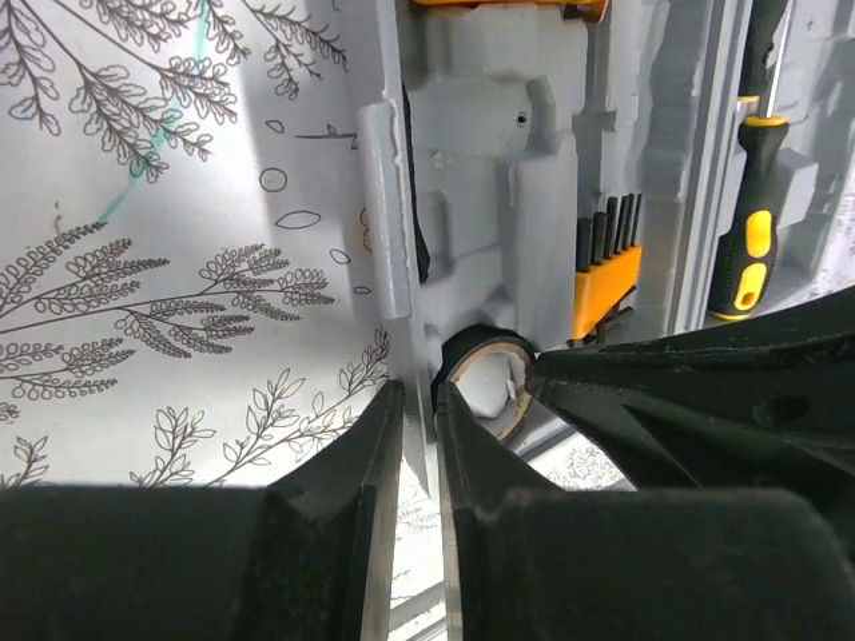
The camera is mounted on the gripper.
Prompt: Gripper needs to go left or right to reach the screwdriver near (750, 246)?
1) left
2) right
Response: 2) right

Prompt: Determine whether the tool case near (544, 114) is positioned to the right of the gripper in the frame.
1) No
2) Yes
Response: 2) Yes

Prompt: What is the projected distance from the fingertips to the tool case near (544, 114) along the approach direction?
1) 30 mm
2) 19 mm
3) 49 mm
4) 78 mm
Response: 3) 49 mm

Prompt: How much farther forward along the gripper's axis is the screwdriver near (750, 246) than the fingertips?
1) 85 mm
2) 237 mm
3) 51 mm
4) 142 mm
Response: 1) 85 mm

